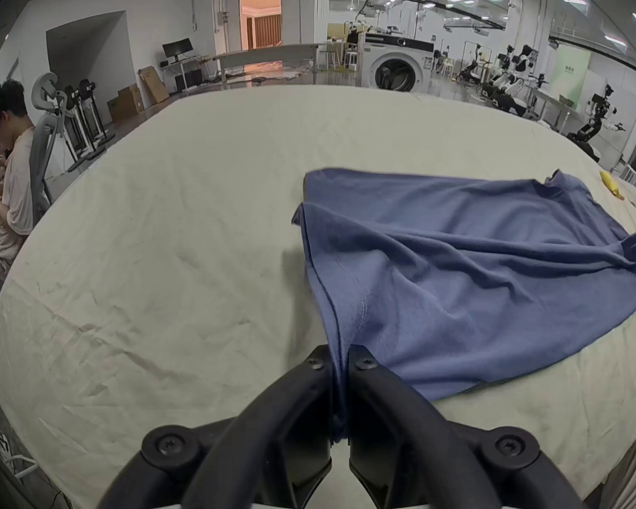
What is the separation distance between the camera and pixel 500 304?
0.556ft

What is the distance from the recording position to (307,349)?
18.0 centimetres

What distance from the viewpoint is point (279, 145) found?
1.305 ft

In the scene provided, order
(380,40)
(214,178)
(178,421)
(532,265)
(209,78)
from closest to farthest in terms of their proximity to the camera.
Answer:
(178,421) < (532,265) < (214,178) < (380,40) < (209,78)

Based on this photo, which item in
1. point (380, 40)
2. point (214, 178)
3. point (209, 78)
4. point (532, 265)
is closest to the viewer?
point (532, 265)

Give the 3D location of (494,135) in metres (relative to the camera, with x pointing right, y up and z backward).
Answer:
(0.487, 0.333, -0.485)

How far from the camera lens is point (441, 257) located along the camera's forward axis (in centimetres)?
19.8

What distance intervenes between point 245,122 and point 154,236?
37.2 centimetres

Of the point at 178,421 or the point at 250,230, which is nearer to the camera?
the point at 178,421

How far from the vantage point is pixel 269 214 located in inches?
10.94

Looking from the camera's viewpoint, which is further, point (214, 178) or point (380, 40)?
point (380, 40)

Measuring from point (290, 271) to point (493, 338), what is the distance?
7.58 inches

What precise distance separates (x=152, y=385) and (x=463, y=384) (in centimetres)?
24.7

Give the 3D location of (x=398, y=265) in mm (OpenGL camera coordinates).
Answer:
(70, -9, -198)

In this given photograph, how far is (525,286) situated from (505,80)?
5.816 m

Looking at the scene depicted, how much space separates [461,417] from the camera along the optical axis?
12.6 centimetres

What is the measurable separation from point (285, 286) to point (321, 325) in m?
0.050

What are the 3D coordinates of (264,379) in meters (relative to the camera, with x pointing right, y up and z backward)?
(-0.042, -0.096, -0.165)

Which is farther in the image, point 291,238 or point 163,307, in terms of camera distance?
point 291,238

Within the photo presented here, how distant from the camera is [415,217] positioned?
0.824 ft

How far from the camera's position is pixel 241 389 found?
0.159 m

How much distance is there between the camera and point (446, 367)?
0.142m

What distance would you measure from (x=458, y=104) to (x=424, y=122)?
1.434ft
